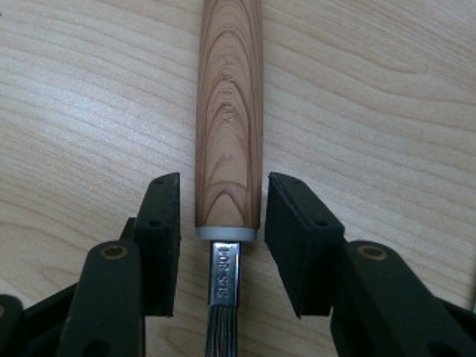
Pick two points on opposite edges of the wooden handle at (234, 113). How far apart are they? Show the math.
Physical size ≈ 2.1 cm
Edges: (198, 113), (261, 114)
Size in pixels = √((261 - 198)² + (114 - 113)²) = 63 px
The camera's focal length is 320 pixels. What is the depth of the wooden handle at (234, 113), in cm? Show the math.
Depth = focal length × physical size / size in pixels = 320 × 2.1 / 63 = 10.7 cm
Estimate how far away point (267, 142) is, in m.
0.124
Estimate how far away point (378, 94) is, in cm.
12.6
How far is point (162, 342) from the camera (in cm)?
11.4
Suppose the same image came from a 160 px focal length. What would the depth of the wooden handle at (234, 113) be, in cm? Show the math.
Depth = focal length × physical size / size in pixels = 160 × 2.1 / 63 = 5.3 cm
